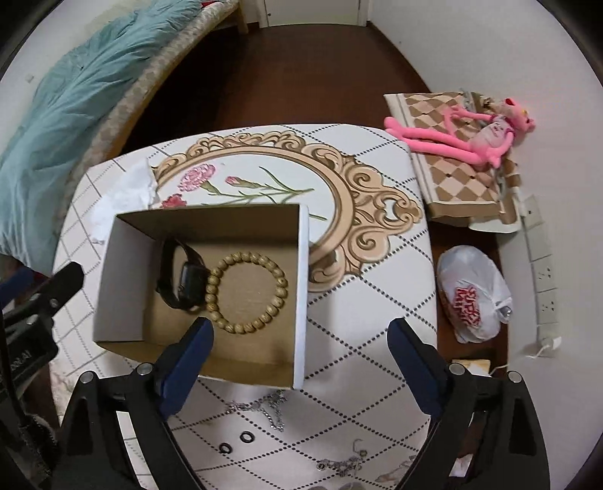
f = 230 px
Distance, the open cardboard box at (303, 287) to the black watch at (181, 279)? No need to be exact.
about 0.11 meters
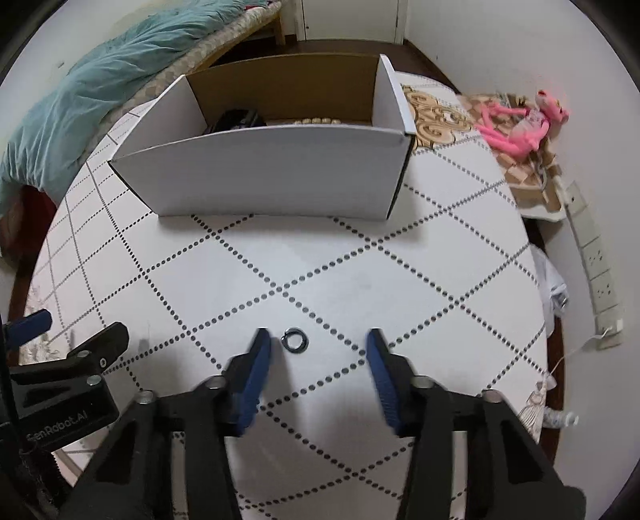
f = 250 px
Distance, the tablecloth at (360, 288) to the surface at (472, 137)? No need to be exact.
about 0.21 meters
